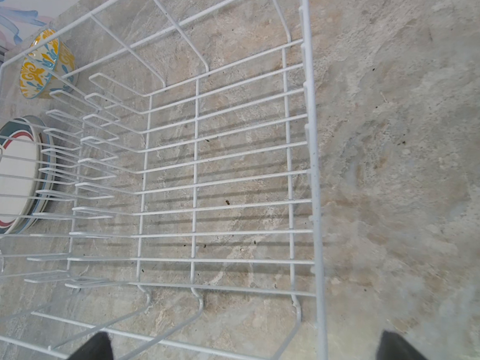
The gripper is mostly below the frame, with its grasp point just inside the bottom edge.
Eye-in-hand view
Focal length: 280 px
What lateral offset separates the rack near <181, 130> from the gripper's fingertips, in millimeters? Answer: Left: 80 millimeters.
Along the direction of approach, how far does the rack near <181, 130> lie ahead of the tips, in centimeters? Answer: About 30.5 centimeters.
